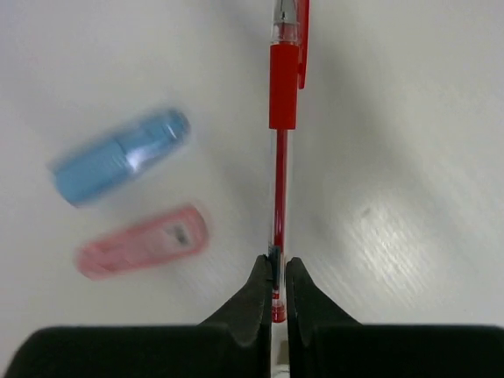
**If a portrait-mode effect kept the foreground crisp and blurred the background, which of the blue eraser @ column 117, row 157 or the red pen @ column 291, row 17 would end up sharper?**
the red pen

**If a tape measure were stretched from the red pen @ column 291, row 17 to the blue eraser @ column 117, row 157, which way would it unroll in the image, right or left?**
left

**To approach the blue eraser @ column 117, row 157 from the side facing the red pen @ column 291, row 17, do I come in from the right or left, in the camera view?**
right

**Flicking between left and right images of a stereo camera here, which would appear to jump more: the red pen @ column 291, row 17 or the blue eraser @ column 117, row 157?**
the red pen

